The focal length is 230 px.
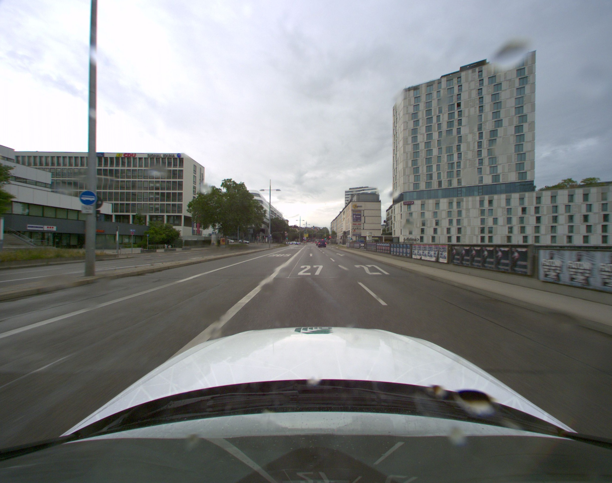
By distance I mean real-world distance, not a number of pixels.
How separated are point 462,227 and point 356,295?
86.6 metres

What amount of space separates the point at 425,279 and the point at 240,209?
57349mm

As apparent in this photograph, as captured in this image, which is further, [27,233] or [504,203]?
[504,203]

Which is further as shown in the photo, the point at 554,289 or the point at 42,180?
the point at 42,180

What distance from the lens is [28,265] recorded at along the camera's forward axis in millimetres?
15748

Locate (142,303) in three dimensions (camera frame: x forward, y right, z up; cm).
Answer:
(573, -421, -158)

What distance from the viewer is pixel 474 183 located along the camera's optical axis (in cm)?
7559

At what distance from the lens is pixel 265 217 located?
79852mm

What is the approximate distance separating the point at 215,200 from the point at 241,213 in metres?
7.63

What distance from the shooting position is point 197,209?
5169 centimetres

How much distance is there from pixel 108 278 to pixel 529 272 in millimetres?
14814

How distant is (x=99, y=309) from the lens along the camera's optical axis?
5204 millimetres

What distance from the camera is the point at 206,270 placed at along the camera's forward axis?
1213 cm

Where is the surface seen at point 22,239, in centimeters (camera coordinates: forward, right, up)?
(3321, -4181, 6)

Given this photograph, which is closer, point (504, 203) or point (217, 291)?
point (217, 291)

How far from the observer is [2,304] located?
228 inches

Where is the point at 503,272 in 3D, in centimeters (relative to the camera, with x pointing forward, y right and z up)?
(772, 649, -109)

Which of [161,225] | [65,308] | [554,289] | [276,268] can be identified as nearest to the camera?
[65,308]

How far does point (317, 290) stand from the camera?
7.03m

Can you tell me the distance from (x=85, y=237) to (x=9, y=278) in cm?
4443

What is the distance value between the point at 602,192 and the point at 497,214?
23.0m

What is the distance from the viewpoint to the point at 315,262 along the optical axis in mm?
16684

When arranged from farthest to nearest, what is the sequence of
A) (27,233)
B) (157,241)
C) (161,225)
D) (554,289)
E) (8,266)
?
(161,225)
(157,241)
(27,233)
(8,266)
(554,289)
